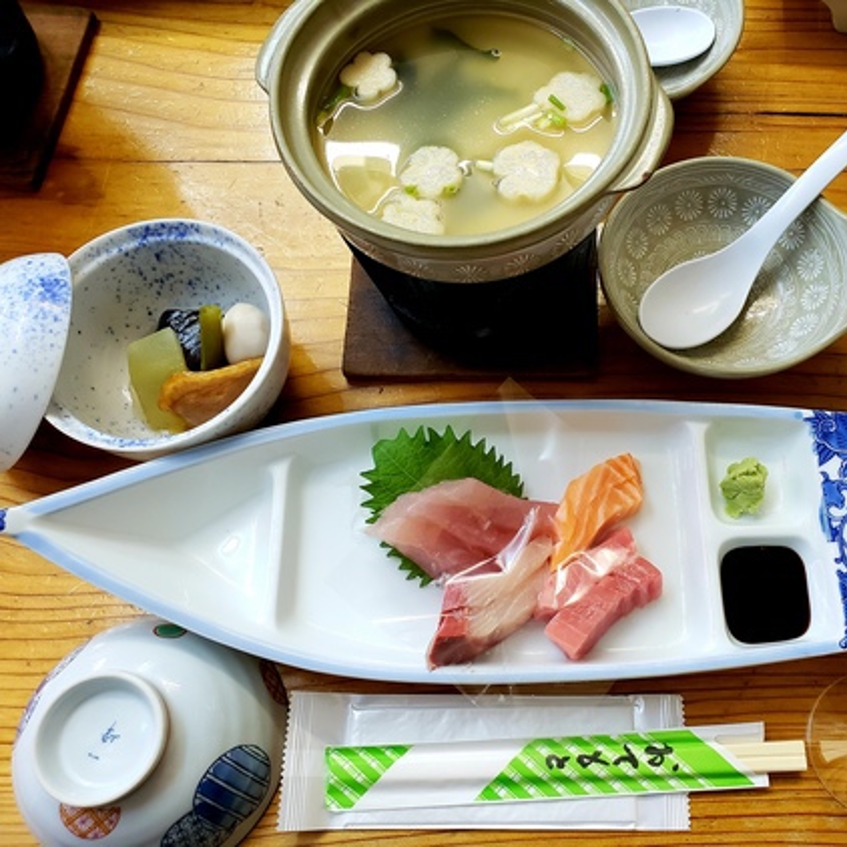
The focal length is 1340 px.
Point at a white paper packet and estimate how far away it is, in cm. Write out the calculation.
Location: (468, 723)
Edges: (284, 751), (685, 795)
Size in pixels = √((685 − 284)² + (795 − 751)²) = 403 px
Actual size ≈ 17.0 cm
Distance = focal length × actual size / size in pixels = 1340 × 17.0 / 403 = 56.5 cm
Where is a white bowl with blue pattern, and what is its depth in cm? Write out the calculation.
Location: (135, 312)
Edges: (75, 438), (231, 233)
Size in pixels = √((231 − 75)² + (438 − 233)²) = 258 px
Actual size ≈ 11.6 cm
Distance = focal length × actual size / size in pixels = 1340 × 11.6 / 258 = 60.2 cm
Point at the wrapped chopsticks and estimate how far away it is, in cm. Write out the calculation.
Location: (554, 767)
Edges: (326, 783), (803, 755)
Size in pixels = √((803 − 326)² + (783 − 755)²) = 478 px
Actual size ≈ 19.8 cm
Distance = focal length × actual size / size in pixels = 1340 × 19.8 / 478 = 55.5 cm
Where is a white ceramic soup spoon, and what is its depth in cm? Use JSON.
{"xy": [741, 259], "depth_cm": 61.9}
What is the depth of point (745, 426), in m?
0.60
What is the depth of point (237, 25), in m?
0.69
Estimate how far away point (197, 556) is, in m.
0.58
